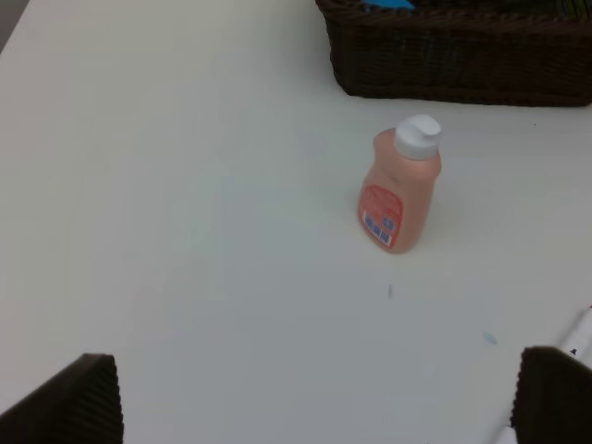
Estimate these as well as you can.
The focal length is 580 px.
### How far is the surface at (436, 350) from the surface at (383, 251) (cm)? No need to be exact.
8 cm

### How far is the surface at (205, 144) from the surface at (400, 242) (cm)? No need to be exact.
18 cm

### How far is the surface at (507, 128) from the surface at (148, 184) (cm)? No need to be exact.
31 cm

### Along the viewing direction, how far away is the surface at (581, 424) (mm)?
99 mm

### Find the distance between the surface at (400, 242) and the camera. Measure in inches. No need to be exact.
16 in

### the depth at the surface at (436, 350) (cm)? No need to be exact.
39 cm

